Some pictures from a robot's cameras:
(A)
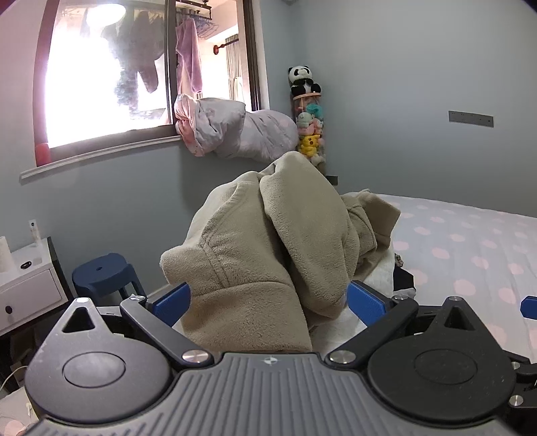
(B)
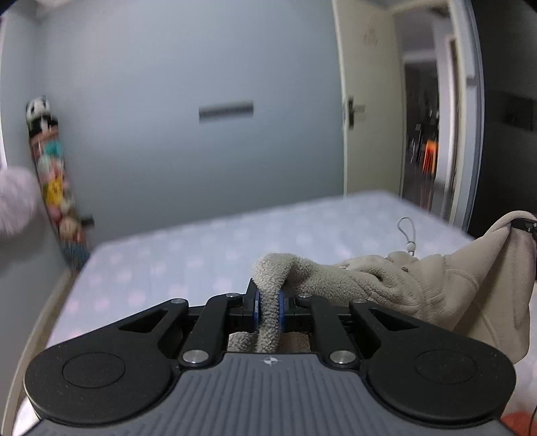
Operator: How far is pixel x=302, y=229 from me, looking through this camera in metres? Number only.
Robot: 1.086
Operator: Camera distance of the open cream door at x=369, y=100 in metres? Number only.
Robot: 1.813
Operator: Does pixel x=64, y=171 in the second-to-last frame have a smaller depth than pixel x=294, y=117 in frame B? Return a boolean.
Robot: True
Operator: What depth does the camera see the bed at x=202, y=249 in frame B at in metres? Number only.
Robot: 0.986
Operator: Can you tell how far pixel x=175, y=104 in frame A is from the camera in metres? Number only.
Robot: 1.373
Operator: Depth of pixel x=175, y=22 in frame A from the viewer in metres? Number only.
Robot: 1.231
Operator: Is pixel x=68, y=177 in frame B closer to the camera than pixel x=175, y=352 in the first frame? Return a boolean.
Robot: False
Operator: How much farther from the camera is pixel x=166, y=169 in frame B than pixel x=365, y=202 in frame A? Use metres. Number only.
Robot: 1.288
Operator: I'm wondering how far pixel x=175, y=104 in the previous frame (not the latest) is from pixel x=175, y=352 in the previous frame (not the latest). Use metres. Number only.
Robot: 1.634
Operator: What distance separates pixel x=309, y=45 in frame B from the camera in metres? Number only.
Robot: 1.597
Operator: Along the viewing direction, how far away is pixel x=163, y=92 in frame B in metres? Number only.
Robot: 1.491
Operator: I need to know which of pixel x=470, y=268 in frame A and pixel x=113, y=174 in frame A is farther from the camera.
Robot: pixel x=113, y=174 in frame A
